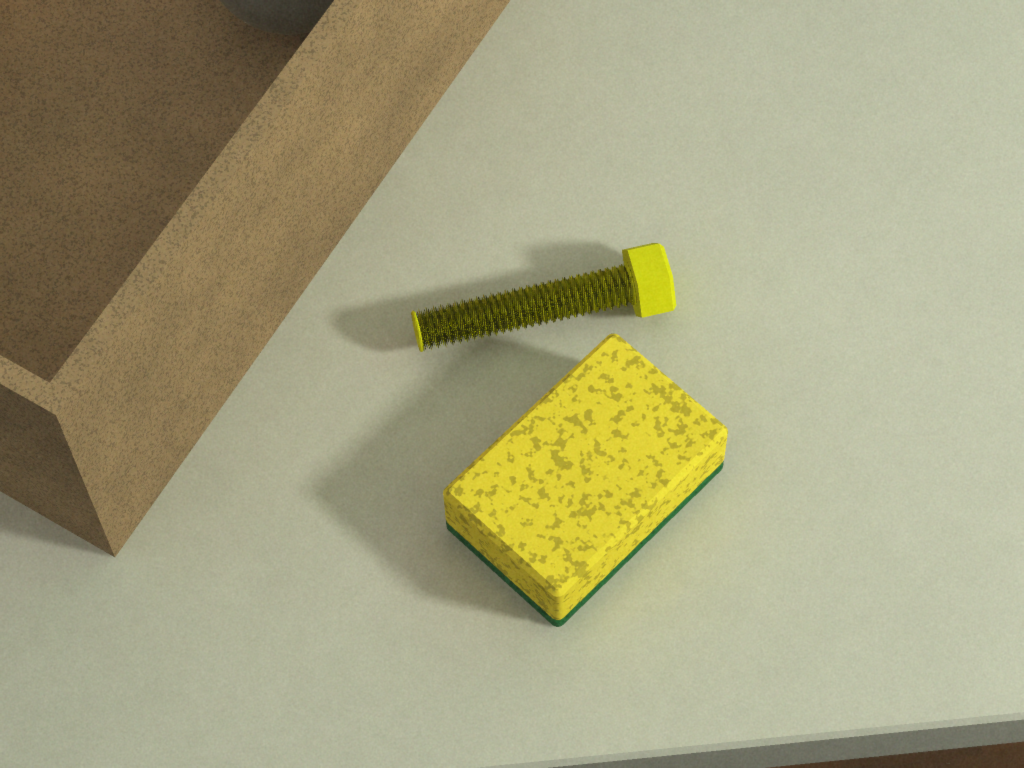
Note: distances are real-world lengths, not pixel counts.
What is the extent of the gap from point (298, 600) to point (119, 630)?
0.207 feet

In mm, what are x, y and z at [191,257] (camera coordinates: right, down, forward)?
(-104, -41, 848)

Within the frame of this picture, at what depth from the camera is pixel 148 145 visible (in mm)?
988

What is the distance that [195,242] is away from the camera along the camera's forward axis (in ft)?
2.77

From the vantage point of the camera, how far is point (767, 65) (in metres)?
1.00

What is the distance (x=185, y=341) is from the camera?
34.63 inches

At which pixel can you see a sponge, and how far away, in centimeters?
(585,479), 89.4 centimeters

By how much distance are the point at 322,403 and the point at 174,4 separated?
0.18 metres

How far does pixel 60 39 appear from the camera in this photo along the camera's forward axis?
1.01m

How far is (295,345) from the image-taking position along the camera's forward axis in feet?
3.13

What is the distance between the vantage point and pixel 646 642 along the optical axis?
90.2 cm

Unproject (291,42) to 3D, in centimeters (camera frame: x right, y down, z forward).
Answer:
(-8.5, -13.2, 100.6)

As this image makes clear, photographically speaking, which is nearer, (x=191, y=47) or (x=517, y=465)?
(x=517, y=465)

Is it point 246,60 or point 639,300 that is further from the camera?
point 246,60

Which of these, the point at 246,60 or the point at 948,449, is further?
the point at 246,60

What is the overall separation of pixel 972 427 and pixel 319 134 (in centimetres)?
25.6

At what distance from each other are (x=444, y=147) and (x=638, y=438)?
0.16 meters

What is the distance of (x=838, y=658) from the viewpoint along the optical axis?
2.948 ft
